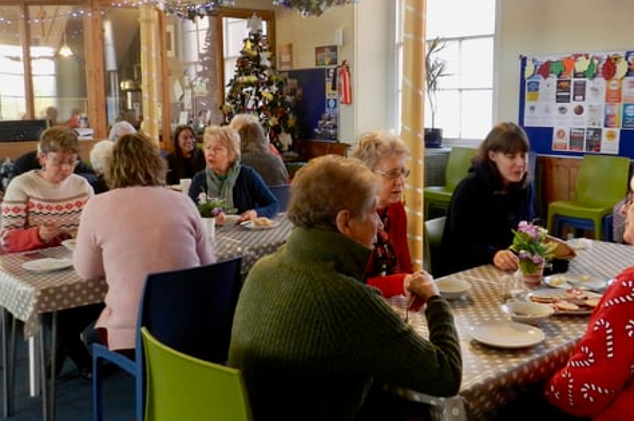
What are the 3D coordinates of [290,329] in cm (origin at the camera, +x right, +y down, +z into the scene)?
(-5, 25, 143)

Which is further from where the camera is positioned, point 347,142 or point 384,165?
point 347,142

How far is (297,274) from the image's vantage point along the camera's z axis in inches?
57.5

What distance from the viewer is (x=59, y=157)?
129 inches

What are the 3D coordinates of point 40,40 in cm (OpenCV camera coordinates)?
(-302, -186, 742)

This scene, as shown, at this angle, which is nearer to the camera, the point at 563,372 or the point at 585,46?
the point at 563,372

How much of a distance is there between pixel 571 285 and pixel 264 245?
1.44 meters

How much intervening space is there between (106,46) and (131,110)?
0.81 m

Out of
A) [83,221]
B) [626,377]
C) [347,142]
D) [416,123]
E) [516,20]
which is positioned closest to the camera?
[626,377]

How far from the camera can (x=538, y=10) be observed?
562cm

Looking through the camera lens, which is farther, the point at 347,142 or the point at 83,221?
the point at 347,142

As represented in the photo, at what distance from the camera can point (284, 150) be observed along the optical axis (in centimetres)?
778

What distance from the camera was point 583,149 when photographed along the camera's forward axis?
18.0ft

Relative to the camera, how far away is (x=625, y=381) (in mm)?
1498

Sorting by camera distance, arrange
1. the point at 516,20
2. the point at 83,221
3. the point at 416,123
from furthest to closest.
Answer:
the point at 516,20, the point at 416,123, the point at 83,221

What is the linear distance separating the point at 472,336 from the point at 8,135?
5781 millimetres

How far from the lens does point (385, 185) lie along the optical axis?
258 cm

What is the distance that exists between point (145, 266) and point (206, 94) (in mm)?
6774

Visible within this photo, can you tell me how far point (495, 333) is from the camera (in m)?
1.83

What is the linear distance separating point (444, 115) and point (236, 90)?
2.42 metres

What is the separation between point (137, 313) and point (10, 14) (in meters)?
6.17

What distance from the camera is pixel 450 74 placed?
21.7 feet

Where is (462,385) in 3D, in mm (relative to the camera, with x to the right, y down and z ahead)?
(338, 407, 1555)
